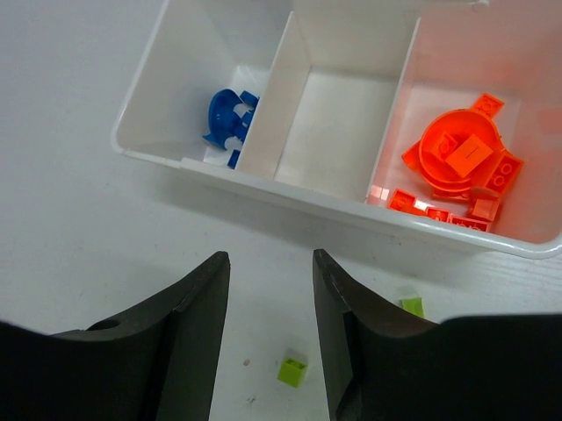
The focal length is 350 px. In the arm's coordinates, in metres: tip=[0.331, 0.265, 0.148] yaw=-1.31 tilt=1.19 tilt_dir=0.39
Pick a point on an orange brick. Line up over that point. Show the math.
Orange brick: at (471, 153)
Where the gripper would land: (328, 283)
Error right in the image ≈ 0.101 m
Error up in the image ≈ 0.069 m
Image right, in the arm's axes = (cos(yaw), sin(yaw)) = (cos(-1.31), sin(-1.31)) = (0.258, -0.966)
Image up, in the arm's axes = (-sin(yaw), cos(yaw)) = (0.966, 0.258)
Move = error right × image right + error up × image up = 0.101 × (0.258, -0.966) + 0.069 × (0.966, 0.258) = (0.093, -0.080) m
Goal = tip + move = (0.331, 0.265) + (0.093, -0.080) = (0.424, 0.185) m
Distance to move = √(0.093² + (-0.080)²) = 0.123 m
Lined up before the move (within 0.02 m)? 0.123 ≥ 0.02, so no
